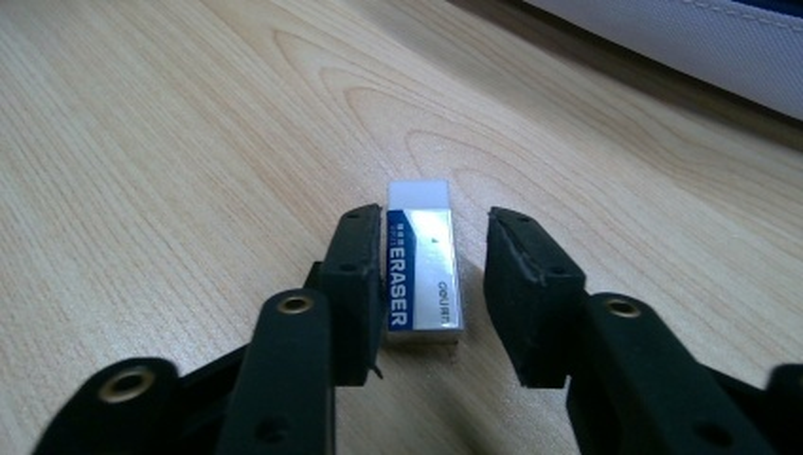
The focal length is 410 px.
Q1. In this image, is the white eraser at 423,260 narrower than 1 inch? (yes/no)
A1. yes

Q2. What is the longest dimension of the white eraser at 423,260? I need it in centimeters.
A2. I'd put the white eraser at 423,260 at 3.8 centimeters.

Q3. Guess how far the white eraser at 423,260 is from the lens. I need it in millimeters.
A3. About 90 millimeters.

